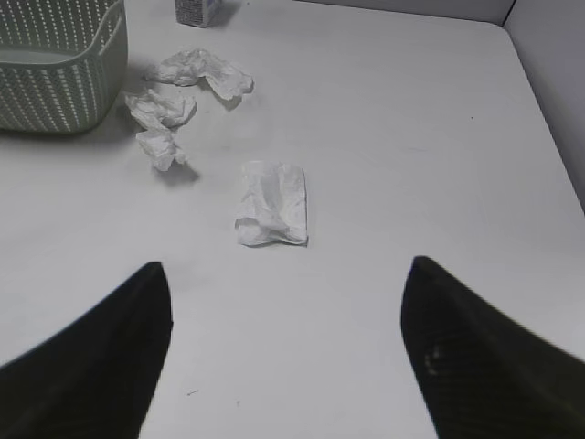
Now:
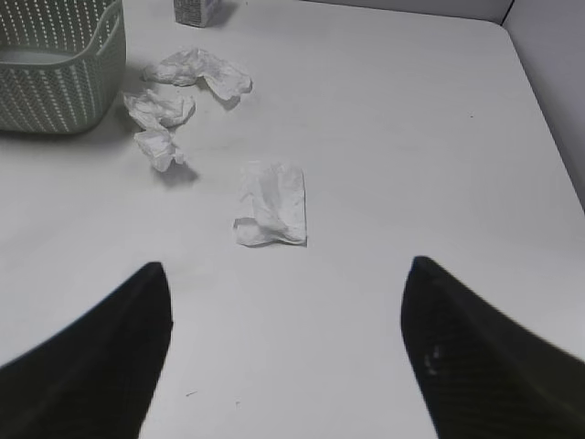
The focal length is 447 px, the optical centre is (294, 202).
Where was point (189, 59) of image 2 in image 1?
[191, 60]
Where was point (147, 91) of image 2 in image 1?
[149, 91]
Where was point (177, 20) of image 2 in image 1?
[179, 20]
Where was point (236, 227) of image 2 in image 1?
[237, 227]
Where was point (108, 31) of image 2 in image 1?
[110, 31]
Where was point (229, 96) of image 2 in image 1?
[231, 96]
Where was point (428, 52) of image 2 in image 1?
[429, 53]
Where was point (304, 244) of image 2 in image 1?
[305, 244]
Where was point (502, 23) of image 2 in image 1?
[503, 24]
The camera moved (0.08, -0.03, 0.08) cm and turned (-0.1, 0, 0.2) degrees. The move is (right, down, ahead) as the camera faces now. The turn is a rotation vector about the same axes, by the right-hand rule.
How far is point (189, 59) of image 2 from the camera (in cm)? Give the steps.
In image 1: (191, 60)
Lens distortion: small
Corrected for the turn = (191, 60) rotated by (0.1, 0, -0.2) degrees = (190, 60)
Disparity in x = 190 − 189 = 1 px, too small to triangulate
Depth by eye ≈ 48.1 cm
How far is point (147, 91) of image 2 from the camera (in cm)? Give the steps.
In image 1: (149, 91)
Lens distortion: small
Corrected for the turn = (149, 91) rotated by (0.1, 0, -0.2) degrees = (149, 91)
Disparity in x = 149 − 147 = 2 px, too small to triangulate
Depth by eye ≈ 45.9 cm
